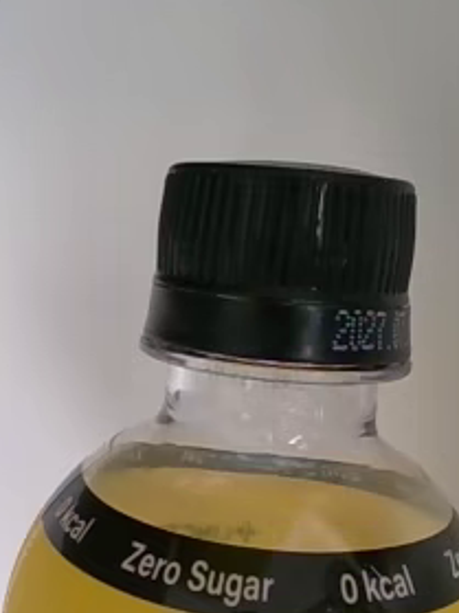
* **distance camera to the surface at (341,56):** 16.8 centimetres
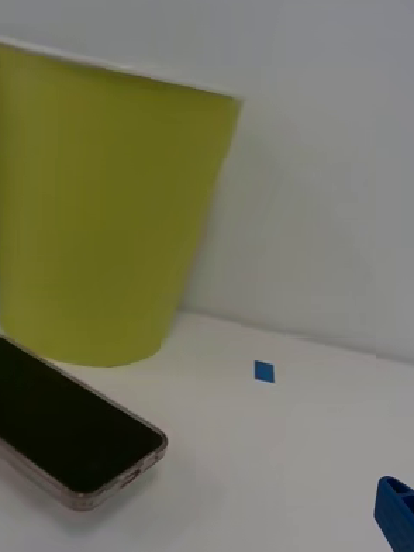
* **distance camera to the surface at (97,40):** 52.4 centimetres
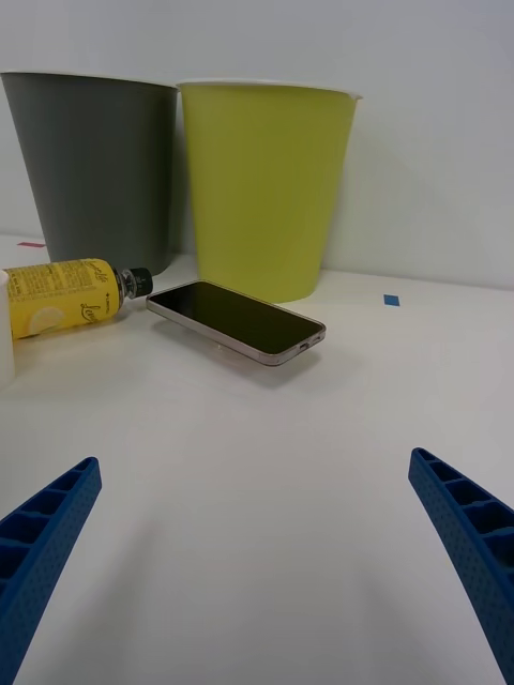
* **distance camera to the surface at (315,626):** 18.2 centimetres
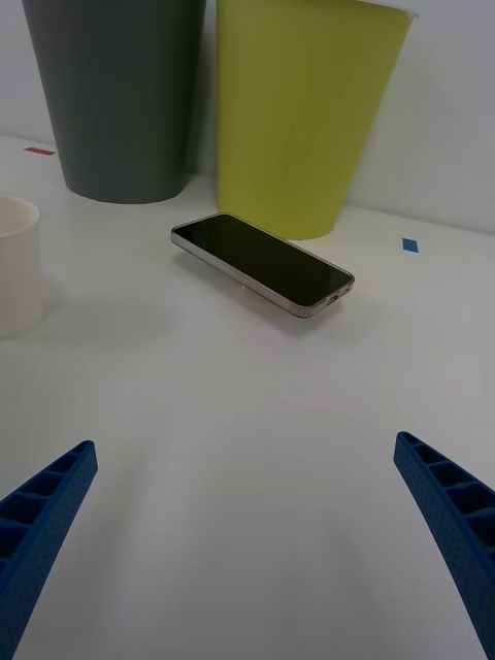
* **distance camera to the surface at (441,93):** 49.8 centimetres
